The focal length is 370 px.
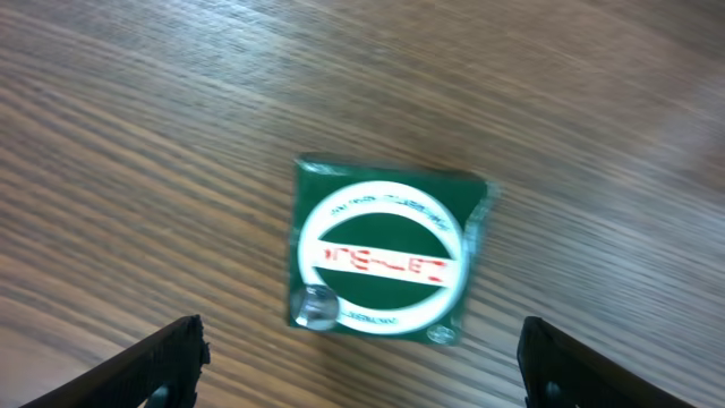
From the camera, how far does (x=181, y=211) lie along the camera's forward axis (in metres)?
0.149

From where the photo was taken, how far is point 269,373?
0.168 meters

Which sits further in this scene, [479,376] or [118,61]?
[479,376]

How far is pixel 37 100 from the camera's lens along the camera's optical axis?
139 millimetres

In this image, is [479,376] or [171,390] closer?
[171,390]

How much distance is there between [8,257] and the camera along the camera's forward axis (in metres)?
0.155

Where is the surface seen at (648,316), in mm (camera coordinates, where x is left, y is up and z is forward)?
(-123, -48, 157)

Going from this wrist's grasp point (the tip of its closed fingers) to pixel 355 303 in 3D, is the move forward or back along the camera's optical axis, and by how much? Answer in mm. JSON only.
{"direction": "forward", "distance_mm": 44}

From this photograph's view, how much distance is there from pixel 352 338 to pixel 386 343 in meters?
0.015

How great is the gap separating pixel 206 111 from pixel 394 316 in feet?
0.346

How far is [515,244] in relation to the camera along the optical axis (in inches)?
5.90

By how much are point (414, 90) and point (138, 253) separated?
0.429 ft

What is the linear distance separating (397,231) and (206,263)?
8.2cm

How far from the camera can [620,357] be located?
0.534 ft

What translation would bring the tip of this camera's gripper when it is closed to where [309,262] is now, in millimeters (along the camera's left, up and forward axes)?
(20, 12, 43)

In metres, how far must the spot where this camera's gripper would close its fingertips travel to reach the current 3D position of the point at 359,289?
0.043

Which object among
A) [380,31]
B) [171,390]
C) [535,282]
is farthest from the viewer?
[535,282]

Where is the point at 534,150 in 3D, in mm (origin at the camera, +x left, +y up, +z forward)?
(-65, 21, 140)

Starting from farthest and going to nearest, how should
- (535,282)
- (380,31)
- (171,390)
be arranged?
(535,282) > (380,31) > (171,390)

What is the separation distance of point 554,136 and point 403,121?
58mm

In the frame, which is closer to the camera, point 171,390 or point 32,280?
point 171,390

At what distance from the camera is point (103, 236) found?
0.152m

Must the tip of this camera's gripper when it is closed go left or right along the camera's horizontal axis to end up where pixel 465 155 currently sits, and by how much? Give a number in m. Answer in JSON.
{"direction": "right", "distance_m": 0.040}

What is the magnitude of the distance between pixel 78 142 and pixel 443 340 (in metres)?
0.163

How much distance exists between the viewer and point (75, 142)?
0.142m

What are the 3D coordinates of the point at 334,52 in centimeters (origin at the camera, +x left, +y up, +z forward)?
(1.1, 5.5, 13.3)

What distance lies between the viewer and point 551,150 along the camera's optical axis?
0.140m
